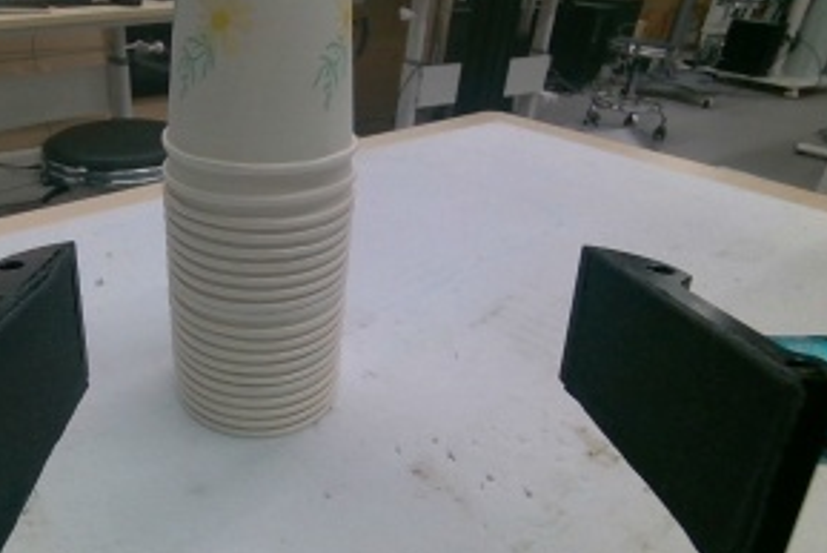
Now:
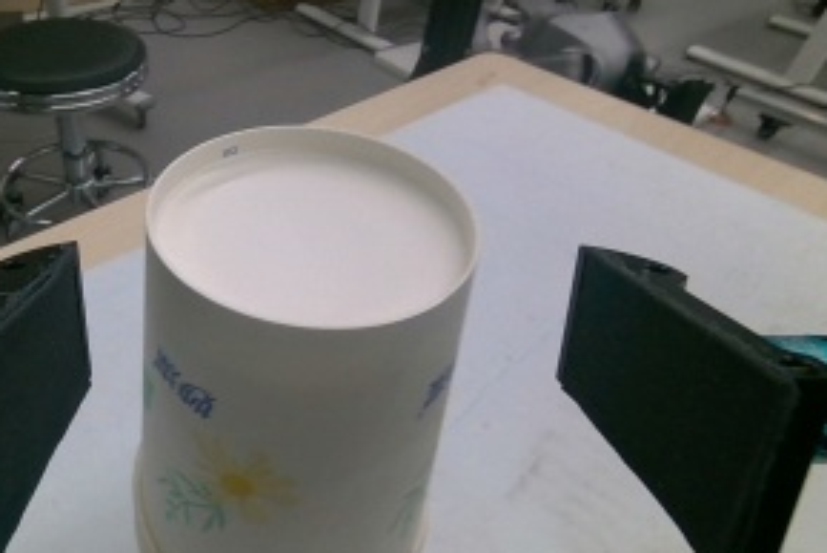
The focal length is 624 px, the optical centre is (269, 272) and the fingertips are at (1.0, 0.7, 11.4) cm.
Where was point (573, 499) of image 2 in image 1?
[525, 329]
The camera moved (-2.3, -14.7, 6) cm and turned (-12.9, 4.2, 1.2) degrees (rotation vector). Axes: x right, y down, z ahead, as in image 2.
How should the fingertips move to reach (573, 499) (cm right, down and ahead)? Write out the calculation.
In image 1: (525, 329)
Lens distortion: small
Corrected for the turn = (525, 329) rotated by (12.9, -4.2, -1.2) degrees = (474, 183)
Shift in y = 183 - 499 = -316 px
Pixels from centre = 183 - 272 = -89 px
Depth = (focal length · move down - pixels from centre · move ahead) / shift = (624 · (-14.7) - (-89) · 6) / (-316) = (-9172.8 - (-534)) / (-316) = -8638.8 / (-316) = 27.3 cm
Right of the camera ≈ 13.4 cm
Down from the camera ≈ 10.1 cm
Offset = (right, down, depth) - fingertips = (13.4, 10.1, 27.3) - (1.0, 0.7, 11.4) = (12.4, 9.4, 15.9) cm
Between the fingers? no
